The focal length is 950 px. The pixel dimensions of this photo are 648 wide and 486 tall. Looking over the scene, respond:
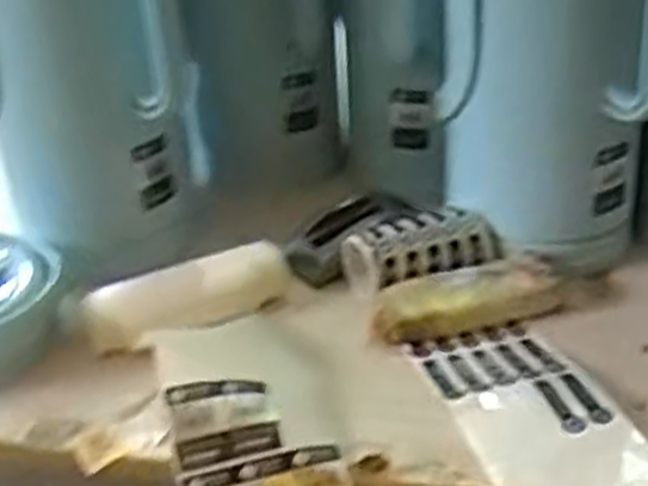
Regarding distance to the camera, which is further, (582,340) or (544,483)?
(582,340)

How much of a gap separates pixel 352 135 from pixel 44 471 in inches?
18.85

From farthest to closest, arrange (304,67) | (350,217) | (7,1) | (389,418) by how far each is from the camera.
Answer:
(304,67) → (350,217) → (7,1) → (389,418)

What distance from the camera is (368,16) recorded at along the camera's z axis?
0.808 metres

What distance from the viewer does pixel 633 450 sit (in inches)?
21.74

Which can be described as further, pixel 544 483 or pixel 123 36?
pixel 123 36

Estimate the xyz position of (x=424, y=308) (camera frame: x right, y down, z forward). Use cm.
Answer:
(7.0, 4.6, 66.4)

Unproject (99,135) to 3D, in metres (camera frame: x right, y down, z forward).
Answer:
(-0.166, -0.080, 0.724)

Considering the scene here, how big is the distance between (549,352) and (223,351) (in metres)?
0.220

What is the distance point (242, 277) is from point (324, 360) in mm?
96

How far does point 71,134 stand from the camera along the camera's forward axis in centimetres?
72.6

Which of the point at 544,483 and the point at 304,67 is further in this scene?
the point at 304,67

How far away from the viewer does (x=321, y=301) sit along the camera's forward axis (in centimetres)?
72.4

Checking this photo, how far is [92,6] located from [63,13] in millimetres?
22

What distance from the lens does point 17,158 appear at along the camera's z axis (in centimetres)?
74.7

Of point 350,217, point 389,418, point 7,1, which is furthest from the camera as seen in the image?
point 350,217

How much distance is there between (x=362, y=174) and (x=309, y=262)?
0.585 feet

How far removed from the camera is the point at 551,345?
2.127 feet

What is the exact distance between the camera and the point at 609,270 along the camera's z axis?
29.11 inches

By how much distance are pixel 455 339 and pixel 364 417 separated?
0.341 feet

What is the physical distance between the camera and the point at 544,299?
0.685 m

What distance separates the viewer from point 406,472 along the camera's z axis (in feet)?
1.829

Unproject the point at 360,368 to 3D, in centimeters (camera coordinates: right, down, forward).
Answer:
(2.6, 8.7, 65.7)
